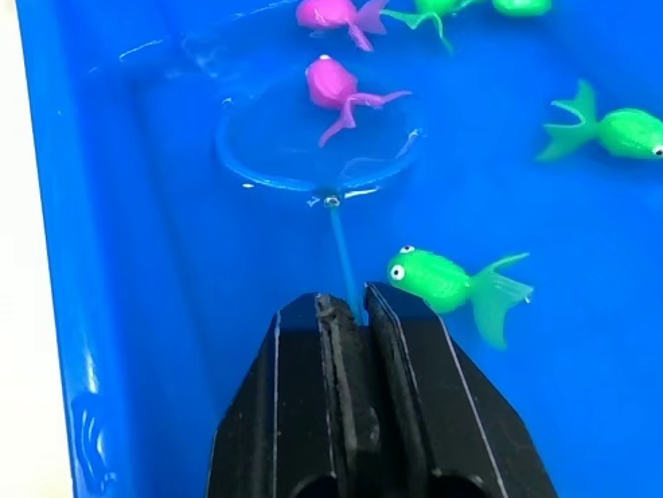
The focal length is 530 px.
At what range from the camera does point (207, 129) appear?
0.194 meters

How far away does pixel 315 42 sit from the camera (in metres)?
0.215

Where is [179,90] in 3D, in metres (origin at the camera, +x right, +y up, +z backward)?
(-0.059, 0.061, -0.204)

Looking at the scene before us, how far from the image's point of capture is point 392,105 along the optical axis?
0.647 ft

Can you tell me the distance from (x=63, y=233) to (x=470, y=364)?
0.244 feet

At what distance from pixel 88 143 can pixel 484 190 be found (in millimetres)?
121

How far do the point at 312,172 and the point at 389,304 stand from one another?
10.6cm

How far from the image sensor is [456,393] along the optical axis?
0.207ft

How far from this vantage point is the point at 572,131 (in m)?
0.186

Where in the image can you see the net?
(322, 146)

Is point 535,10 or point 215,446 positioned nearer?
point 215,446

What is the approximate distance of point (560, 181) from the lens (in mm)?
178

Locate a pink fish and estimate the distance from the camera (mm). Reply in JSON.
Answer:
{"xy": [335, 85], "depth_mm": 192}

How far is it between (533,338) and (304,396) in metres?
0.106

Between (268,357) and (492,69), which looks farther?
(492,69)

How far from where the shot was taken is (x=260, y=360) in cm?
6.9

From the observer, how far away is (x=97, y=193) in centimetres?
11.6

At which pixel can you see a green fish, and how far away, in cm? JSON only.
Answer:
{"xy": [449, 281], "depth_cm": 14.6}

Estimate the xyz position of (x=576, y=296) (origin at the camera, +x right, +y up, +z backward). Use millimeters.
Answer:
(72, -14, -156)

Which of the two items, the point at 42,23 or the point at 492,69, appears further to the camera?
the point at 492,69
